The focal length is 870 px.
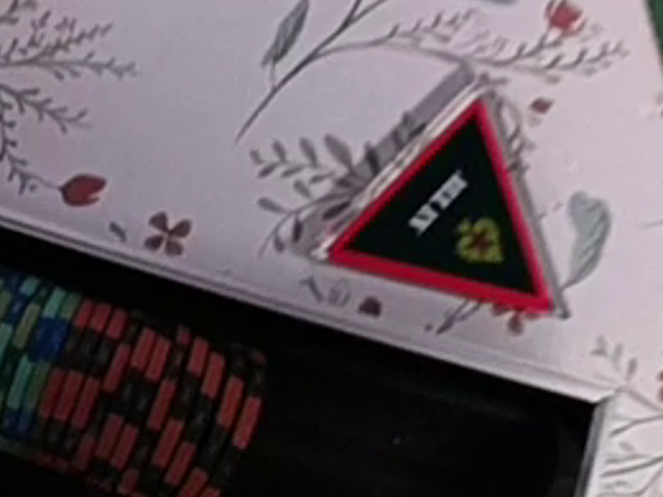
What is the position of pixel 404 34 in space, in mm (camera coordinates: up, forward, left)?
(60, 237, -20)

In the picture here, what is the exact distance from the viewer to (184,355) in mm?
173

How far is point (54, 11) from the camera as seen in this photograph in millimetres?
234

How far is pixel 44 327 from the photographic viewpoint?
17.2 centimetres

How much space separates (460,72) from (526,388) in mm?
96

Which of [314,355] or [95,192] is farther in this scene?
[95,192]

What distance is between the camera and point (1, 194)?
22.3cm

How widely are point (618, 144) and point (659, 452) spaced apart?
0.09 m

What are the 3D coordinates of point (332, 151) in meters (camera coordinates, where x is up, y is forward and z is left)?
(0.026, 0.229, 0.000)

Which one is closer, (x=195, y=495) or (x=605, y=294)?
(x=195, y=495)

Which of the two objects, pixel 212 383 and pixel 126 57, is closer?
pixel 212 383

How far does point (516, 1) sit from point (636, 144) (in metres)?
0.05

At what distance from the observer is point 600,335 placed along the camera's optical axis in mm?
222

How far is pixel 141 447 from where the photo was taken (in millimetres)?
166

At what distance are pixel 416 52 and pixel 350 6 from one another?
0.02m

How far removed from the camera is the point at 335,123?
0.757 feet

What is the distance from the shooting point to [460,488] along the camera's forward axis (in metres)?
0.20

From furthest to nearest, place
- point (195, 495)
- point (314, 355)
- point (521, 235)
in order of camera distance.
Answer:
point (521, 235) > point (314, 355) > point (195, 495)

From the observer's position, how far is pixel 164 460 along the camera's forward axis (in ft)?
0.54

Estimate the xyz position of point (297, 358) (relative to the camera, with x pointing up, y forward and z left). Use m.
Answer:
(-0.025, 0.197, 0.008)

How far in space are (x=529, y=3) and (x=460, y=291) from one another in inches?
3.48

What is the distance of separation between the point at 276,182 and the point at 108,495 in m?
0.09

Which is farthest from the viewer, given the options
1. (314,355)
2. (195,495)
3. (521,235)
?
(521,235)
